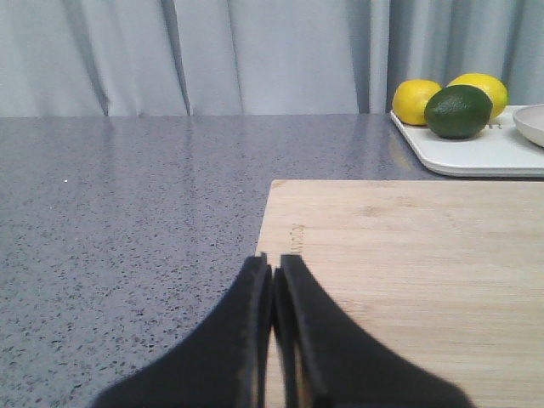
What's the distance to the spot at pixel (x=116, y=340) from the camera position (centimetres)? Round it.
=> Roughly 22 centimetres.
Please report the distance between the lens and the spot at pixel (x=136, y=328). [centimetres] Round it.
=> Maybe 23 centimetres.
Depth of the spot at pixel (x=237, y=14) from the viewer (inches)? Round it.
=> It's roughly 25 inches from the lens.
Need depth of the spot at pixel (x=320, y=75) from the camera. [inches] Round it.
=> Close to 26 inches.
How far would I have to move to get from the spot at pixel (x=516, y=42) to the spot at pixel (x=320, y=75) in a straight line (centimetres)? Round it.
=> I get 32 centimetres.
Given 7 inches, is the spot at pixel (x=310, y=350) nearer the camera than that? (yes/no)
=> yes
